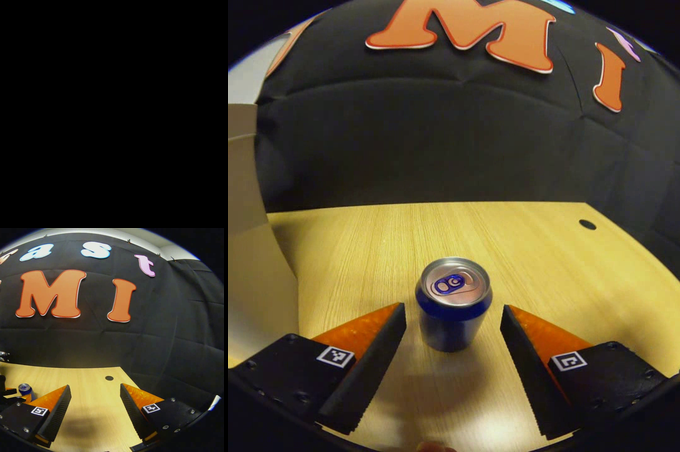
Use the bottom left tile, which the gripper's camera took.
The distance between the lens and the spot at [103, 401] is 43 cm.
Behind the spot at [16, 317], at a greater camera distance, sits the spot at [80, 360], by 31 cm.
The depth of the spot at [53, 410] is 6 cm.
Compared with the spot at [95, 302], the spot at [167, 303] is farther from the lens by 17 cm.
